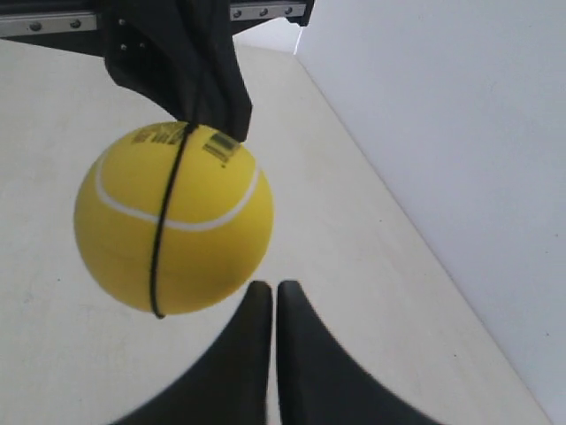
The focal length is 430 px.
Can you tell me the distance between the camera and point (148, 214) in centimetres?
10.6

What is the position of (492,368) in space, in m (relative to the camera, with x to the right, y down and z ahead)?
(0.175, 0.145, 0.366)

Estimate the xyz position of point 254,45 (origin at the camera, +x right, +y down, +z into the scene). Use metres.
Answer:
(-0.054, -0.292, 0.863)

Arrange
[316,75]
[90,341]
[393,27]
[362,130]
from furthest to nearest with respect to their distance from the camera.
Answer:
1. [316,75]
2. [362,130]
3. [393,27]
4. [90,341]

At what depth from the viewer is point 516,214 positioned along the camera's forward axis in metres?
0.376

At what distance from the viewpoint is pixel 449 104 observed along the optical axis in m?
0.459

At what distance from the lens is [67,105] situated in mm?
526

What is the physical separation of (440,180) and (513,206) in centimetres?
9.6

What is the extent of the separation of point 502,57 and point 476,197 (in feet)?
0.421

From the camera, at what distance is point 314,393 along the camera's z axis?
67mm

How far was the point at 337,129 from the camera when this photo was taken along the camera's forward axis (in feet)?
2.166

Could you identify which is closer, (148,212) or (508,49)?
(148,212)

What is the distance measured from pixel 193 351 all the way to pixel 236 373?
257 millimetres

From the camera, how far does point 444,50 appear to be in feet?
1.546

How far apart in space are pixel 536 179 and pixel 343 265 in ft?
0.590

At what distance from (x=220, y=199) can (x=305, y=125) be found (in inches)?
21.52

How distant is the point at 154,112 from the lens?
56.5cm

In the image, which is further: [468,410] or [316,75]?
[316,75]

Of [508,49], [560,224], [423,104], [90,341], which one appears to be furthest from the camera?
[423,104]

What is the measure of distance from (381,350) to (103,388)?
8.12 inches

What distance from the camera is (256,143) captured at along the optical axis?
22.30 inches

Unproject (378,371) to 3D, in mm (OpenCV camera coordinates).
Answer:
(74, 135, 335)

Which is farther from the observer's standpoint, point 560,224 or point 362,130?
point 362,130
